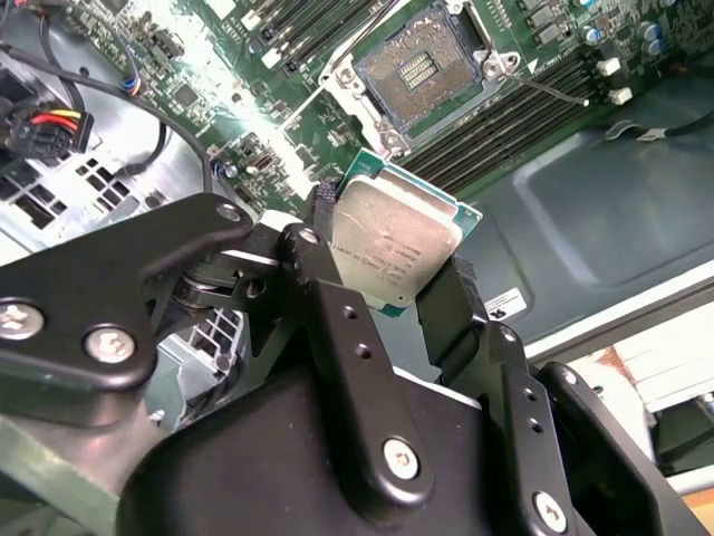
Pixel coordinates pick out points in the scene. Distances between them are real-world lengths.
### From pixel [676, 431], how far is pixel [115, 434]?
They're about 564 mm apart.

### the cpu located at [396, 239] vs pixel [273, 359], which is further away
The cpu located at [396, 239] is further.

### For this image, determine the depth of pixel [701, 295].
164 mm from the camera.

